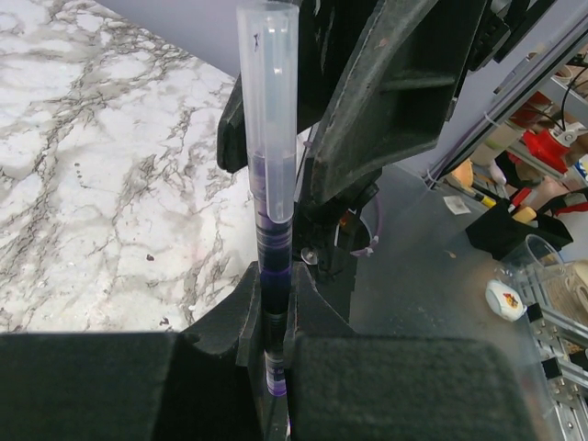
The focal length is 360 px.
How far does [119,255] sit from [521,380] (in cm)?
62.4

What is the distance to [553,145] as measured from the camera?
1238 millimetres

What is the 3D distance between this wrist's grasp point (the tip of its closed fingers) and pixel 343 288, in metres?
0.38

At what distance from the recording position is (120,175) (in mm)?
463

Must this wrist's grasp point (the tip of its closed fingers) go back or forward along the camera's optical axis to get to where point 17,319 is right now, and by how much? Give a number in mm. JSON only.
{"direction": "forward", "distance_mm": 174}

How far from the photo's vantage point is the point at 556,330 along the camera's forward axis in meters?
0.68

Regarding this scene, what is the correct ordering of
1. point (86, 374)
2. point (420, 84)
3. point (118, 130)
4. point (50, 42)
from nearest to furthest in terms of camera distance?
point (86, 374)
point (420, 84)
point (118, 130)
point (50, 42)

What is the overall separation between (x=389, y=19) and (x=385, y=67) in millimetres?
12

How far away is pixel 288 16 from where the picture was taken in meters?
0.06

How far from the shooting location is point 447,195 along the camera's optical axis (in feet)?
2.71

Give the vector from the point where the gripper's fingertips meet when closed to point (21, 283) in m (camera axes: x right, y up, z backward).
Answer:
(-0.257, -0.037, -0.192)

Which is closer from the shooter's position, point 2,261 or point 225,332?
point 225,332

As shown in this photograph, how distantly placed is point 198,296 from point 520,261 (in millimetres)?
634

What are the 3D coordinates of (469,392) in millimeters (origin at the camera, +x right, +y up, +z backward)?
(15, -14, -30)

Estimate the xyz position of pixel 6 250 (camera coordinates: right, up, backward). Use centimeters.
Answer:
(-28.8, -2.5, -35.3)

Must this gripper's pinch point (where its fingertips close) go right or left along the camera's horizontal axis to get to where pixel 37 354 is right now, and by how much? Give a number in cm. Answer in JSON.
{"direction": "left", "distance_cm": 1.7}

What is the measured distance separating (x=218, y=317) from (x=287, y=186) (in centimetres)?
3.6

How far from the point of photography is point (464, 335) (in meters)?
0.57

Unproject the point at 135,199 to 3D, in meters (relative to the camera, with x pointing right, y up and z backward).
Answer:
(-0.204, 0.032, -0.453)

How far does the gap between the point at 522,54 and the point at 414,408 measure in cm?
78.3

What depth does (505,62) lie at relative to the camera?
646 mm

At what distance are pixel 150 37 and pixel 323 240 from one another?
51.1 cm

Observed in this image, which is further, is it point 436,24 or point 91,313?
point 91,313

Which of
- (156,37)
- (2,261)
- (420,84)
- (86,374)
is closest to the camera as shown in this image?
(86,374)

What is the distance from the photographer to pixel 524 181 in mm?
1531

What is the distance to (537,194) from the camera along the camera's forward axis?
71.1 cm
